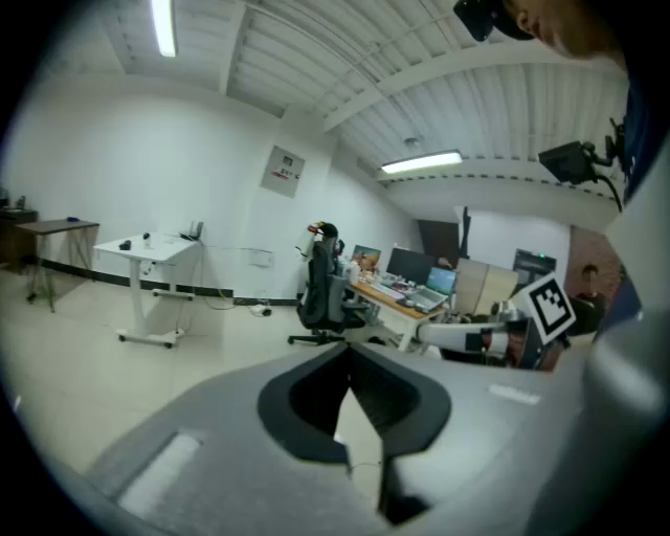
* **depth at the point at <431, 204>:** 10.0 ft.
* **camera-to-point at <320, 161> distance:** 6.4 ft.
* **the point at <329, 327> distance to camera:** 3.9 ft.
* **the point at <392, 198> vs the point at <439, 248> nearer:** The point at <392, 198>.
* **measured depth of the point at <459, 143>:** 4.7 ft.
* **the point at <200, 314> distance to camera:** 4.2 ft.
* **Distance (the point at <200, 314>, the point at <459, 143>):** 12.1 ft.
